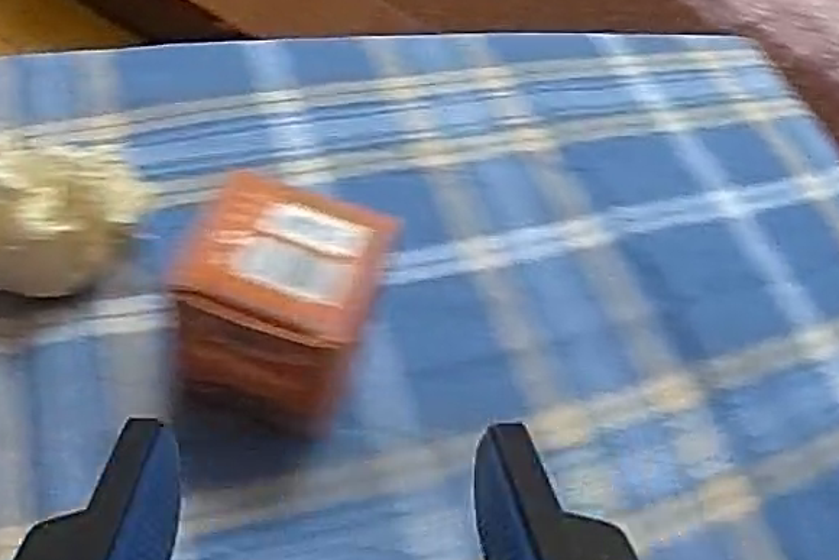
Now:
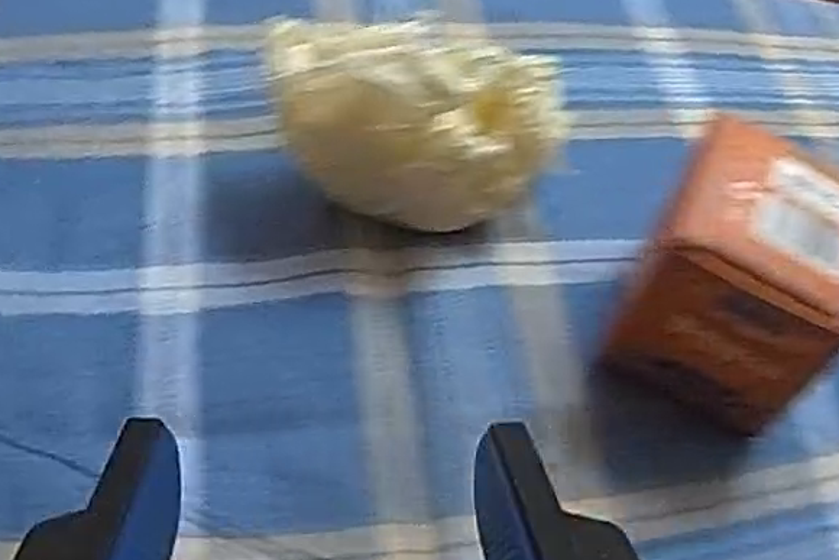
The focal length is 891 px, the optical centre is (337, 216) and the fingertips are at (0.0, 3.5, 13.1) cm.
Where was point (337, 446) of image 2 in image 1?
out of view
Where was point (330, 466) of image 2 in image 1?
out of view
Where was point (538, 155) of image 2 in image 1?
[114, 227]
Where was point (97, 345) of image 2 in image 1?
out of view
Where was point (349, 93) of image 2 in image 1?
out of view
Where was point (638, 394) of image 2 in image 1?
[209, 411]
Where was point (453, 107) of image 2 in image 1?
[22, 200]
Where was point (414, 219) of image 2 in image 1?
[29, 289]
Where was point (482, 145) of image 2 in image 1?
[54, 226]
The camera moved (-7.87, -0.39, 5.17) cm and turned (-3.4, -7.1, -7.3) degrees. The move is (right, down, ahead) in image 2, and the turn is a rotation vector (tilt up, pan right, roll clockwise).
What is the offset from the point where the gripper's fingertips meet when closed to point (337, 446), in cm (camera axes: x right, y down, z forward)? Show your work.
Same point in image 1: out of view, so can't triangulate
Estimated depth ≈ 18.0 cm
Right of the camera ≈ 0.0 cm
Down from the camera ≈ 4.8 cm
Offset = (right, down, depth) - fingertips = (0.0, 4.8, 18.0) - (0.0, 3.5, 13.1) = (0.0, 1.3, 4.9) cm
Would the fingertips close on that exact spot? no
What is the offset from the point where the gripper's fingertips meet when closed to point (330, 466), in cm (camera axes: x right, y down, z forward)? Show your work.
Same point in image 1: out of view, so can't triangulate
Estimated depth ≈ 17.7 cm
Right of the camera = (x - centre x) * depth / focal length = (330 - 337) * 17.7 / 891 = -0.1 cm
Down from the camera = (y - centre y) * depth / focal length = (466 - 216) * 17.7 / 891 = 5.0 cm
Offset = (right, down, depth) - fingertips = (-0.1, 5.0, 17.7) - (0.0, 3.5, 13.1) = (-0.1, 1.5, 4.6) cm
Would the fingertips close on that exact spot? no
